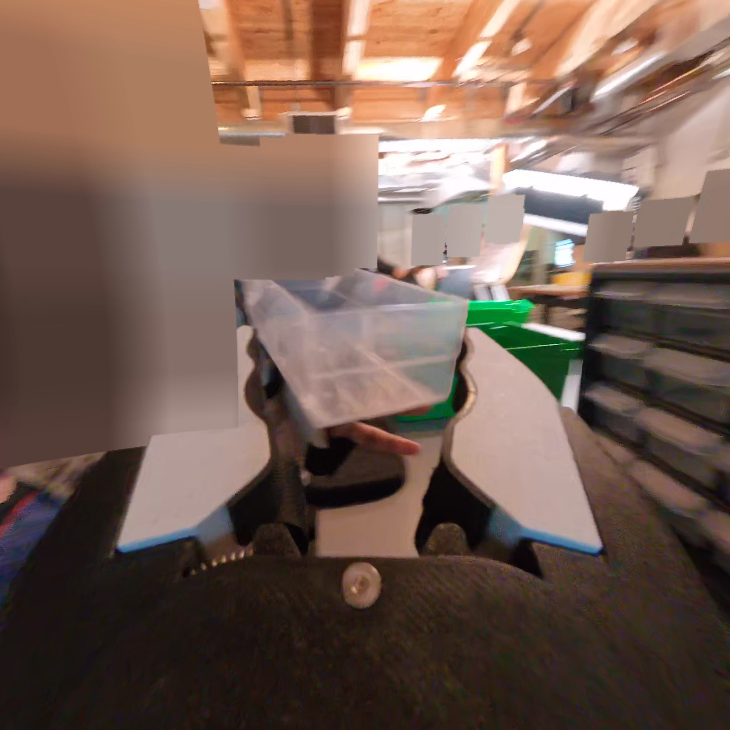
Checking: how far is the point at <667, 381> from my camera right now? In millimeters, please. 256
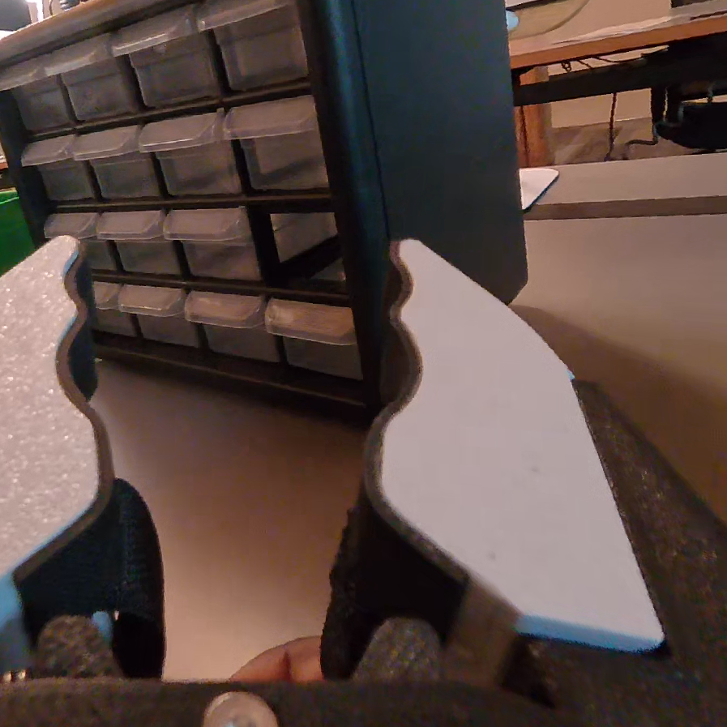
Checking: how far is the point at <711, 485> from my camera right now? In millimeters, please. 262
